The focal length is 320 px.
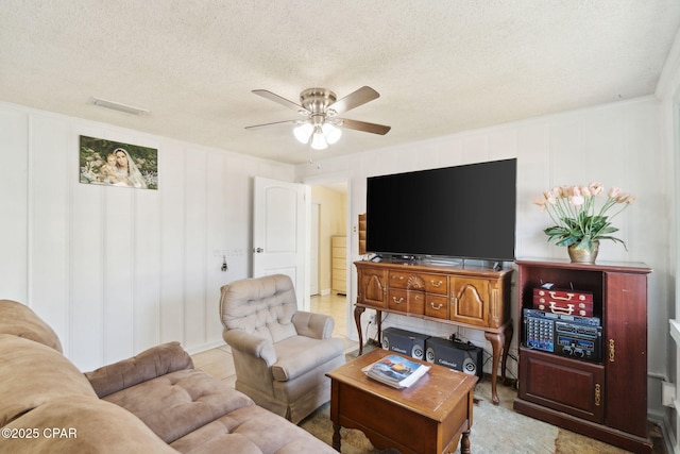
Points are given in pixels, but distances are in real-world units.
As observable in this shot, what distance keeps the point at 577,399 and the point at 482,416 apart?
0.64 metres

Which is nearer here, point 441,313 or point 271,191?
point 441,313

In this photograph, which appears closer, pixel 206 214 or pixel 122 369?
pixel 122 369

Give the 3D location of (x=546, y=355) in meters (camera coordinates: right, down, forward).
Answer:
(1.50, 0.94, 2.29)

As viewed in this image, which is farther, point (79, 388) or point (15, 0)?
point (15, 0)

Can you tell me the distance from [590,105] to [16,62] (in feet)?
13.1

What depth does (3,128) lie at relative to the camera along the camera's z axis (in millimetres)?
2514

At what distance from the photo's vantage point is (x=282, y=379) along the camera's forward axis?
2.14m

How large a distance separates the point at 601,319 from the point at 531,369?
59 centimetres

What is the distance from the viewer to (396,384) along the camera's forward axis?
5.86 feet

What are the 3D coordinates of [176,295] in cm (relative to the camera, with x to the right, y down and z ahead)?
(-182, 76, 352)

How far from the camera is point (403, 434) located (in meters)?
1.64

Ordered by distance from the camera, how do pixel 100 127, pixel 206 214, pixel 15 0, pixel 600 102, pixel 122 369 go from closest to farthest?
pixel 15 0 → pixel 122 369 → pixel 600 102 → pixel 100 127 → pixel 206 214

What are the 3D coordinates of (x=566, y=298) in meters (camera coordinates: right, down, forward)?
(1.66, 0.52, 2.30)

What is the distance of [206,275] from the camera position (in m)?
3.78

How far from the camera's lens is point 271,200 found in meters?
4.23

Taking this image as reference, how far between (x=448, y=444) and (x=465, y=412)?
25 cm

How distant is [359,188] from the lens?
13.0 feet

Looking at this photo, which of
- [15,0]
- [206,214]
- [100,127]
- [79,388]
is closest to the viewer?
[79,388]

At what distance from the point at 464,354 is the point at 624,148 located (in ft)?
6.87

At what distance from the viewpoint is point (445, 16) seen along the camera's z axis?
1.48 metres

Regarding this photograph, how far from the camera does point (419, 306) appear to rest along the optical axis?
2.92 metres

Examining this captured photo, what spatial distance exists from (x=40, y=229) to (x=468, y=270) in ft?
11.9
